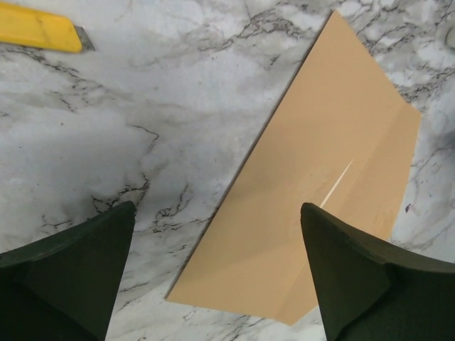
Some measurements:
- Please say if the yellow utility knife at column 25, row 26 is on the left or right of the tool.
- Left.
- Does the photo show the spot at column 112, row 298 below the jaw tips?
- Yep.
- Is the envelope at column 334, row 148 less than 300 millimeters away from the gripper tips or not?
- Yep.
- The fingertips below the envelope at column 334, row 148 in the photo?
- Yep.
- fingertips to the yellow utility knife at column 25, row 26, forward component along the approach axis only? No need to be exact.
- Approx. 3 centimeters.
